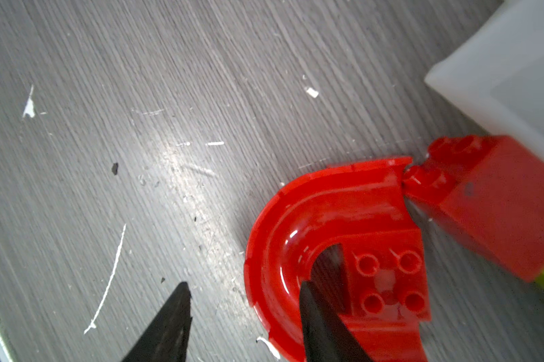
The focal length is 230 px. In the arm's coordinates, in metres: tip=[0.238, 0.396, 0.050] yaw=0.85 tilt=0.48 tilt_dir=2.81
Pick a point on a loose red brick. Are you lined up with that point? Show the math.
Loose red brick: pixel (507, 210)
Going straight down, the gripper lands at: (252, 270)
Offset right in the picture ≈ 0.092 m
Offset up in the picture ≈ 0.034 m
Picture right, in the arm's axes = (cos(yaw), sin(yaw)) = (cos(0.85), sin(0.85)) = (0.660, 0.751)
Picture up, in the arm's axes = (-sin(yaw), cos(yaw)) = (-0.751, 0.660)
Move = offset right × picture right + offset up × picture up = 0.092 × (0.660, 0.751) + 0.034 × (-0.751, 0.660) = (0.035, 0.092) m
Goal = tip + move = (0.238, 0.396) + (0.035, 0.092) = (0.273, 0.488) m
Length of the move = √(0.035² + 0.092²) = 0.098 m
Lined up (within 0.02 m)? 0.098 ≥ 0.02, so no
